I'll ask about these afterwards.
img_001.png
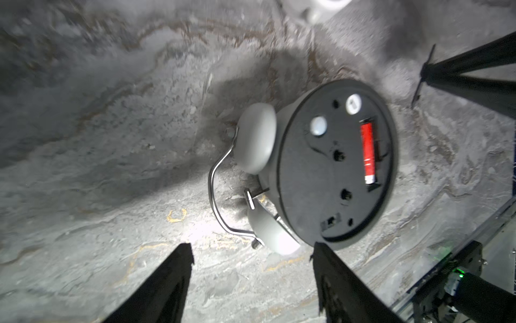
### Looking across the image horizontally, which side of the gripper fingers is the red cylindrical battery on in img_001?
right

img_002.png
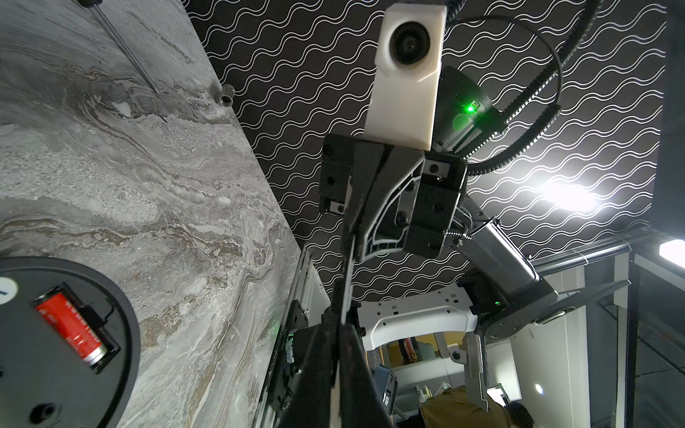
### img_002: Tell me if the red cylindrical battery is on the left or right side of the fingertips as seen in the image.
left

